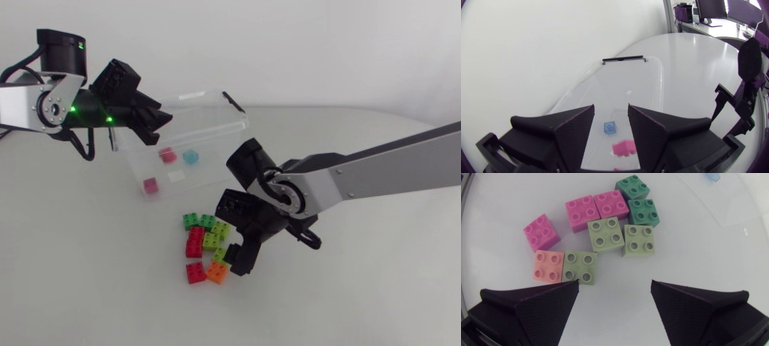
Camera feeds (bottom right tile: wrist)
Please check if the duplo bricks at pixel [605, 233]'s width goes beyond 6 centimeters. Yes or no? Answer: no
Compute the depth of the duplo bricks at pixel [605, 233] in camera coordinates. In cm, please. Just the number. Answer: 12.6
